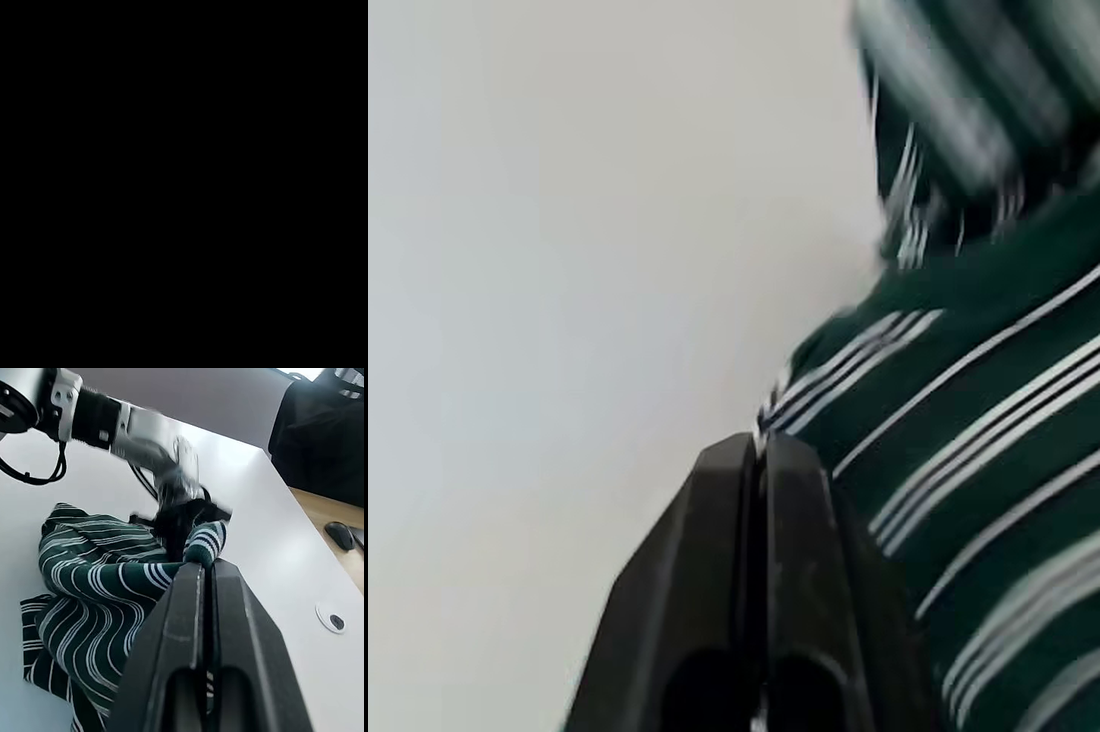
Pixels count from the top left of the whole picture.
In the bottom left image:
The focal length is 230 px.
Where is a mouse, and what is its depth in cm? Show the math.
Pixel: (341, 536)
Opposite edges: (331, 522), (353, 548)
Size in the image = sqrt((353 - 331)^2 + (548 - 522)^2) = 34 px
Physical size ≈ 9.7 cm
Depth = focal length * physical size / size in the image = 230 * 9.7 / 34 = 65.6 cm
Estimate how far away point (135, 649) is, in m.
0.062
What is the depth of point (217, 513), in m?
0.288
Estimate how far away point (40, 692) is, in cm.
21.5
